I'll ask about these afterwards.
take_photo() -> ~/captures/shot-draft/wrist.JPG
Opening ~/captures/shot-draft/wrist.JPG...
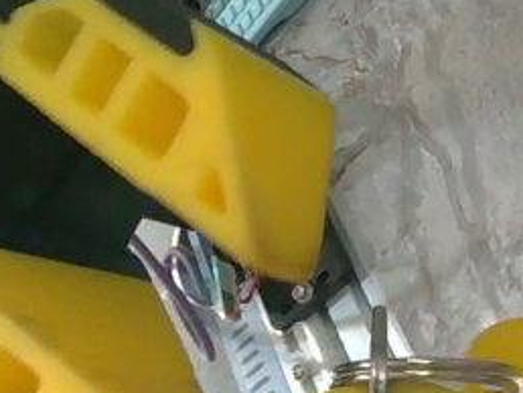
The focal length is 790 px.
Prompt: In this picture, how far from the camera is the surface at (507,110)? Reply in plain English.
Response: The camera depth at the surface at (507,110) is 461 mm.

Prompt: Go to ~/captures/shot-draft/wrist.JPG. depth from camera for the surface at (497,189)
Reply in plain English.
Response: Seen from the camera, the surface at (497,189) lies at a depth of 454 mm.

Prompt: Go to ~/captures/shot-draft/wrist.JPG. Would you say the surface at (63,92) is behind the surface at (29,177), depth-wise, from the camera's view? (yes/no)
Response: No

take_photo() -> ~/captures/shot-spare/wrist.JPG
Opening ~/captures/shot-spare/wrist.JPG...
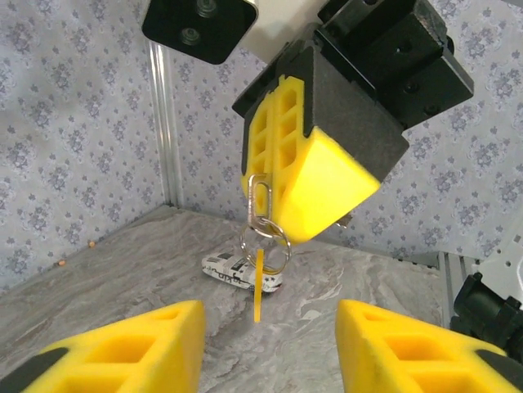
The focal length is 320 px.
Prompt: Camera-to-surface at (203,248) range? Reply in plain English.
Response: From the look of it, the surface at (203,248) is 714 mm from the camera.

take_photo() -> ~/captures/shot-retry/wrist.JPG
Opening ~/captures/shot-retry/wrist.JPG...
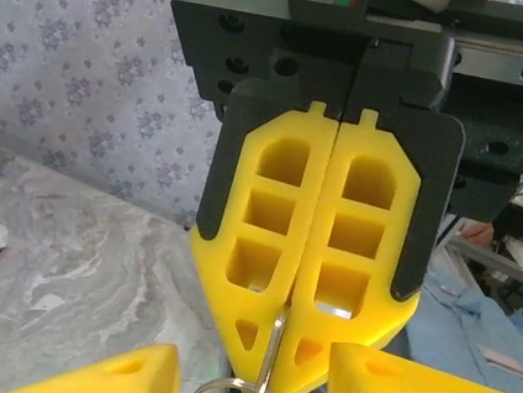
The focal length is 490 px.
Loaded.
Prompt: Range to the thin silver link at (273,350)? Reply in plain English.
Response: The thin silver link at (273,350) lies at roughly 101 mm from the camera.

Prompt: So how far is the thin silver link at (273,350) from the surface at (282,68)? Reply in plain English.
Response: The thin silver link at (273,350) and the surface at (282,68) sit about 65 mm from each other.

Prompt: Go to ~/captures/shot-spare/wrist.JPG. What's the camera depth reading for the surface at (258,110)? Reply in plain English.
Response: The camera sees the surface at (258,110) at a depth of 147 mm.

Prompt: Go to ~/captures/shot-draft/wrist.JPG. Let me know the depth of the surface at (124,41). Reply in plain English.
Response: Along the camera's viewing axis, the surface at (124,41) is 126 mm out.

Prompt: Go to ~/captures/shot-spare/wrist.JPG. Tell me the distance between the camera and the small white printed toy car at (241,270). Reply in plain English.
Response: The distance from the camera to the small white printed toy car at (241,270) is 582 mm.

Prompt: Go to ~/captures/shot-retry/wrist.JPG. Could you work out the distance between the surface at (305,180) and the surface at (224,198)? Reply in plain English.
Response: Straight-line distance, the surface at (305,180) to the surface at (224,198): 18 mm.

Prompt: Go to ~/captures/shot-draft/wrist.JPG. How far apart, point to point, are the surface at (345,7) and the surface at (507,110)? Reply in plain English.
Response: The direct distance between the surface at (345,7) and the surface at (507,110) works out to 170 mm.

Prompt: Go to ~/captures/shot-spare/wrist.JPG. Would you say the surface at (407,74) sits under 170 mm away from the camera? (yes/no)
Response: Yes

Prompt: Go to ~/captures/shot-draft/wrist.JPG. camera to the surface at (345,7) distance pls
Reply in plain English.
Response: The surface at (345,7) lies at roughly 578 mm from the camera.

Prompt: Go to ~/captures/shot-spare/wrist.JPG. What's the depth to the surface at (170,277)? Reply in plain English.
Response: The image puts the surface at (170,277) at a depth of 624 mm.

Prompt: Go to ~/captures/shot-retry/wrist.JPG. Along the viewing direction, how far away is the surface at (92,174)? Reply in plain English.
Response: The surface at (92,174) is at a depth of 780 mm.

